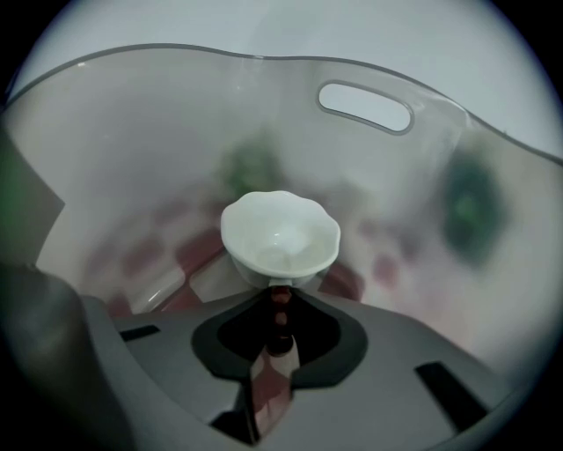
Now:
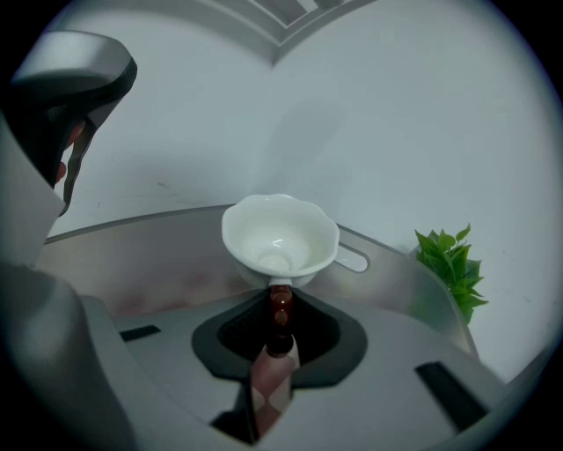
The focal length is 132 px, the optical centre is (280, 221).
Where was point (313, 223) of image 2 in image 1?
moved
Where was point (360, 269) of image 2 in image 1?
[399, 128]
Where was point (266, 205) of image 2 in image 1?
moved
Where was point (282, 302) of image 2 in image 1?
on the gripper
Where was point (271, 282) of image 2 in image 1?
on the gripper
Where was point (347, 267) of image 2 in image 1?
[378, 126]
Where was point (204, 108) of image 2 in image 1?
out of view
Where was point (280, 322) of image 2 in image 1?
on the gripper
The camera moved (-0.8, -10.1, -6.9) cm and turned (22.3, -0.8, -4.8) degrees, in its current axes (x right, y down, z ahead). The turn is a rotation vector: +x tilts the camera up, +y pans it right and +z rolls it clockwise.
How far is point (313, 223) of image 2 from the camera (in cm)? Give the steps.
Same point in image 1: it moved, so can't triangulate
Estimated depth ≈ 13.9 cm
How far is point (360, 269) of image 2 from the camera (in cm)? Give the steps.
Same point in image 1: (399, 128)
Lens distortion: too large to triangulate
Estimated depth ≈ 16.0 cm
